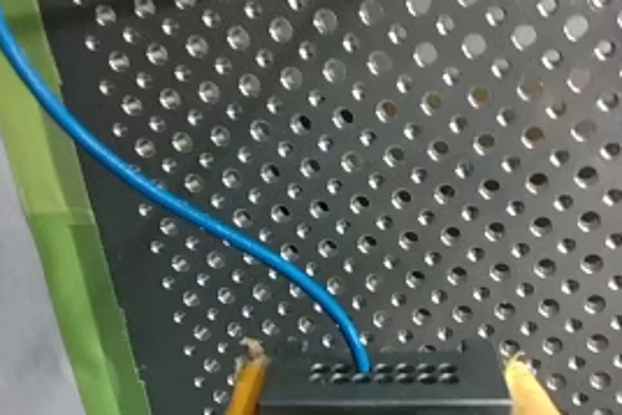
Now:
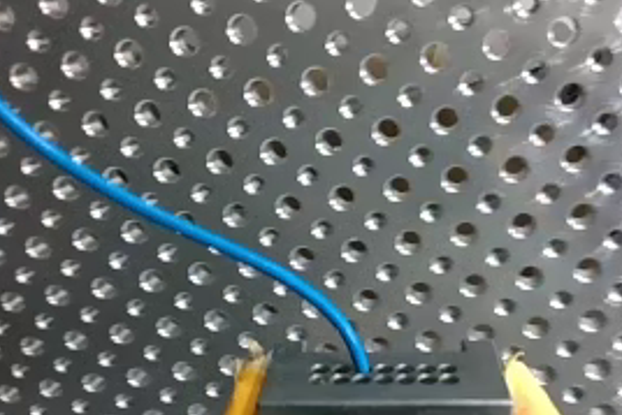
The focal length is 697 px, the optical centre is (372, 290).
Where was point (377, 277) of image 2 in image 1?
[520, 331]
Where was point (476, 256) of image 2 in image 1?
[602, 321]
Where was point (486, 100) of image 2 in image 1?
[620, 208]
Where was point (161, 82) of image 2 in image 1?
[370, 181]
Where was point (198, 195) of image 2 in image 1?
[387, 262]
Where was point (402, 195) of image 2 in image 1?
[546, 272]
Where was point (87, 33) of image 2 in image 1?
[320, 145]
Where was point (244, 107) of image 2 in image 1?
[431, 202]
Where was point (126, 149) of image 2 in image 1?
[337, 226]
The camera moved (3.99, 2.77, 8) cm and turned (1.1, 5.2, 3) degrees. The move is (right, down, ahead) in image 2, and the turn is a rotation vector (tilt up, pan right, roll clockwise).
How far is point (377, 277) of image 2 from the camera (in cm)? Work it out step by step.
In image 1: (520, 331)
Lens distortion: small
With the camera's turn undone = (520, 331) rotated by (-1.1, -5.2, -3) degrees = (457, 338)
Parallax in x = 457 - 377 = 80 px
Pixels from centre = 457 - 372 = 85 px
Depth = (focal length * move right - pixels from centre * move ahead) / parallax = (697 * 3.99 - 85 * 8) / 80 = (2781.03 - 680) / 80 = 2101.03 / 80 = 26.3 cm
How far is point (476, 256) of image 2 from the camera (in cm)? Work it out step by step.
In image 1: (602, 321)
Lens distortion: small
With the camera's turn undone = (602, 321) rotated by (-1.1, -5.2, -3) degrees = (536, 323)
Parallax in y = 323 - 256 = 67 px
Pixels from centre = 323 - 290 = 33 px
Depth = (focal length * move down - pixels from centre * move ahead) / parallax = (697 * 2.77 - 33 * 8) / 67 = (1930.69 - 264) / 67 = 1666.69 / 67 = 24.9 cm
